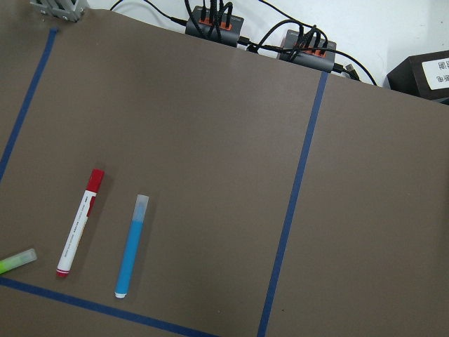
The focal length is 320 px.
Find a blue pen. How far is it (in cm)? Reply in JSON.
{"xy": [122, 287], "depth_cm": 41.3}
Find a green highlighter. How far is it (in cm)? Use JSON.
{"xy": [21, 259], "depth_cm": 41.6}
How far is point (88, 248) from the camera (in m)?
0.430
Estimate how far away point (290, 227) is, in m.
0.448
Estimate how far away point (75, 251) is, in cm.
42.2
